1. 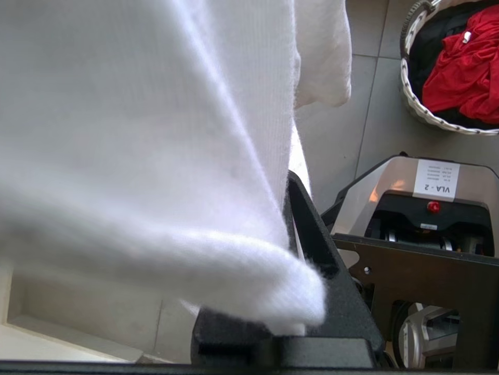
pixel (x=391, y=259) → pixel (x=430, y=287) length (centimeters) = 4
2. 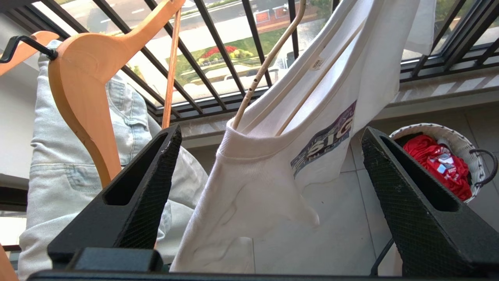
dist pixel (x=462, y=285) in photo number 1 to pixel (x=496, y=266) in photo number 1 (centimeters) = 3
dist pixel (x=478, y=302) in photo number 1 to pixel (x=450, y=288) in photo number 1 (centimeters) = 2
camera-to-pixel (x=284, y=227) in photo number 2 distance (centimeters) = 122
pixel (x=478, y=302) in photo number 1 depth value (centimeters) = 27
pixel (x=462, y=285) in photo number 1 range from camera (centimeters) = 27
